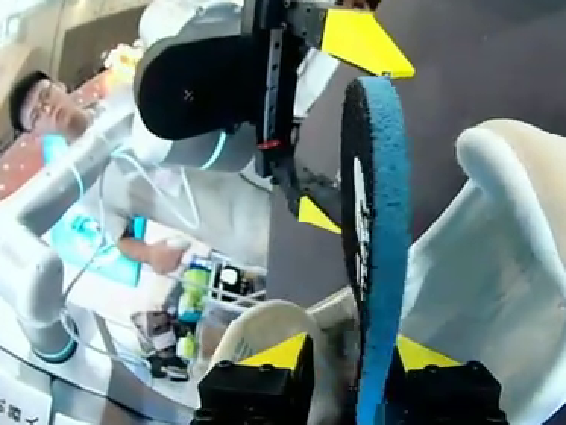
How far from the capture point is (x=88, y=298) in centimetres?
211.6

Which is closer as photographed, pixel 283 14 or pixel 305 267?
pixel 283 14

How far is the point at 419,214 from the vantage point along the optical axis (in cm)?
25.9

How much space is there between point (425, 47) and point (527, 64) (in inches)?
7.45

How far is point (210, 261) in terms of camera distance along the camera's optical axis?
7.352 ft

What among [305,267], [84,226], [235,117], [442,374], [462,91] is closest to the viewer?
[442,374]

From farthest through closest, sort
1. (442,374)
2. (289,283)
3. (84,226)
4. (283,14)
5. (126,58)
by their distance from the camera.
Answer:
(126,58) > (84,226) > (289,283) > (283,14) > (442,374)

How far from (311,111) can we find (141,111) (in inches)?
25.17

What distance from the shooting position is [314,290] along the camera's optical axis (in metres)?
0.41

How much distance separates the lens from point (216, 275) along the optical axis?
2144 mm

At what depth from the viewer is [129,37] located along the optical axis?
5.27 metres

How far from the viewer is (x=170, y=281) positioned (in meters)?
2.19

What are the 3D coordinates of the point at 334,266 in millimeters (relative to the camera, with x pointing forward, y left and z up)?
(381, -62, -65)

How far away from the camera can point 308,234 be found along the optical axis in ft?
1.67

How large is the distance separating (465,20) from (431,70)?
77 mm

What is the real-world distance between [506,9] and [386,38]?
228 millimetres

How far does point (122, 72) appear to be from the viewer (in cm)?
450.3

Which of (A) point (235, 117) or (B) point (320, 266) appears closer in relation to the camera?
(A) point (235, 117)

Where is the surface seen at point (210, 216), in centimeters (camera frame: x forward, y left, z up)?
(91.4, 21.3, -1.0)

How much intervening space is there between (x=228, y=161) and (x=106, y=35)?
6.70 m

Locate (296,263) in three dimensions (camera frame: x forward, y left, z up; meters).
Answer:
(0.515, -0.021, -0.082)

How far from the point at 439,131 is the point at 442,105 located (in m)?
0.03
